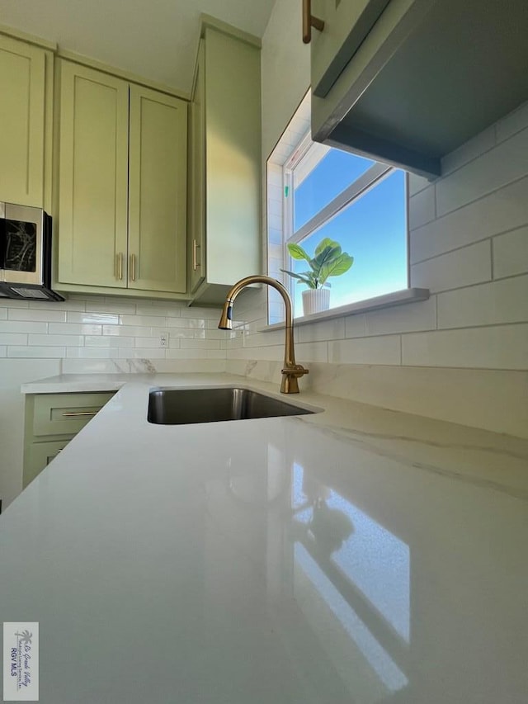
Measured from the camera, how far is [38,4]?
1515 mm

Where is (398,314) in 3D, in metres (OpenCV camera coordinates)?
(0.35, -0.10, 0.78)

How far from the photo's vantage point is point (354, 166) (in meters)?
1.20

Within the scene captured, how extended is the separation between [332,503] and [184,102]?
2560 millimetres

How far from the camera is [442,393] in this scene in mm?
649

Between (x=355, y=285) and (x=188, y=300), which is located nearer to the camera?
(x=355, y=285)

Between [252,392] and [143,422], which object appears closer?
[143,422]

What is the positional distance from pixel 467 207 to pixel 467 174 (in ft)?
0.22

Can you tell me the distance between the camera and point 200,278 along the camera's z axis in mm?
1699

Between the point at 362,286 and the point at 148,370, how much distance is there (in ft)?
5.29

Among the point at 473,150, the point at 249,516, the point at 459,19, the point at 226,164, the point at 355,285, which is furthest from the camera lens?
the point at 226,164

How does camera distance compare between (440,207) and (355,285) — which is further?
(355,285)

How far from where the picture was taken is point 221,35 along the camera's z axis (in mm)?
1635

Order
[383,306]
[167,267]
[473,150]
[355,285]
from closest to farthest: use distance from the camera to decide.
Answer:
[473,150]
[383,306]
[355,285]
[167,267]

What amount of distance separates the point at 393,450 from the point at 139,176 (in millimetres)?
2150

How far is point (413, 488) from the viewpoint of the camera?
33 cm

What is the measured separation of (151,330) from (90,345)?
1.31 ft

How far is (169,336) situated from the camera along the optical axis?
225 cm

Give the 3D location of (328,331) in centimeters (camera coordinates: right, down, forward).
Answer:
(23, -7, 108)

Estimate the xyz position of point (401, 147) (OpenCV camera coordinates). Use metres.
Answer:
(0.29, -0.43, 0.65)

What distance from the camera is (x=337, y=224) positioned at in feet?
4.32

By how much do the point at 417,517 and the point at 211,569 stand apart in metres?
0.19

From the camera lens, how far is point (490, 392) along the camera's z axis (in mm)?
561
